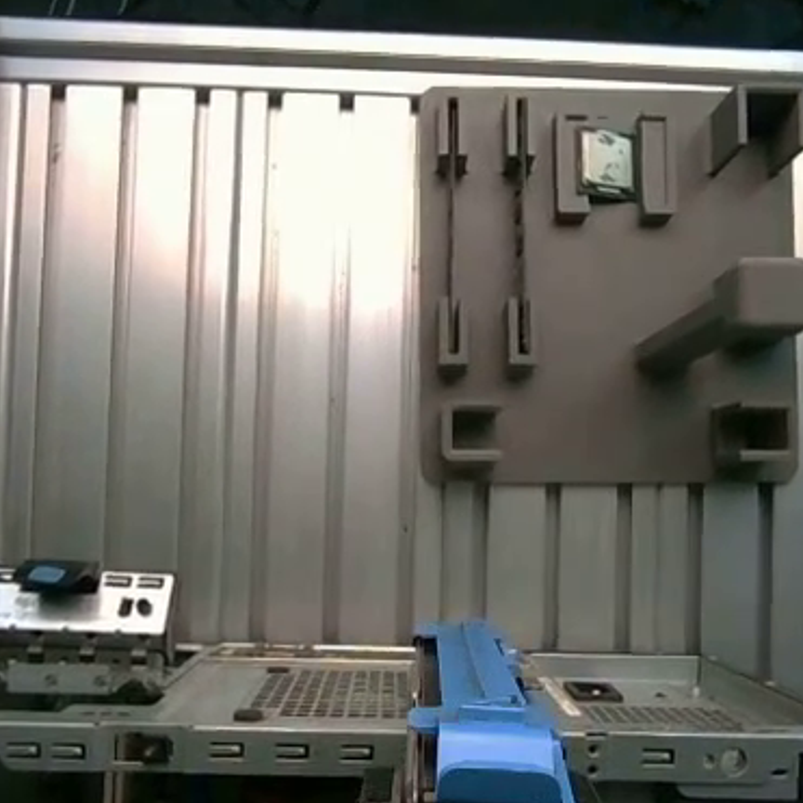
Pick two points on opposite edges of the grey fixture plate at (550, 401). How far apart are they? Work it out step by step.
True size ≈ 21.4 cm
Edge pixels: (616, 91), (616, 481)
Size in the image = 481 - 91 = 390 px
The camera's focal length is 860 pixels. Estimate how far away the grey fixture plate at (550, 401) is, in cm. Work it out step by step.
Depth = focal length × true size / size in the image = 860 × 21.4 / 390 = 47.2 cm
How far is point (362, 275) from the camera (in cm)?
46.9
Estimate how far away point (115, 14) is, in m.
1.302
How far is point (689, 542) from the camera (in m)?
0.472
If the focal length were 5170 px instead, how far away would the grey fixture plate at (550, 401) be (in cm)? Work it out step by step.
Depth = focal length × true size / size in the image = 5170 × 21.4 / 390 = 283.7 cm
